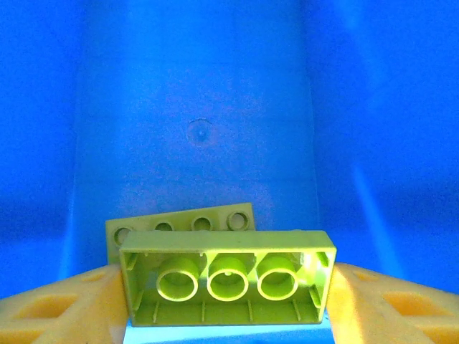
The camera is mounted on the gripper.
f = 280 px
<question>If I push the blue bin at x=311, y=110 from its left side, will it move toward the centre or away from the centre of the photo?</question>
<answer>away from the centre</answer>
<question>Suppose the lens faces north horizontally: is the blue bin at x=311, y=110 more to the west or east of the image centre?</question>
<answer>east</answer>
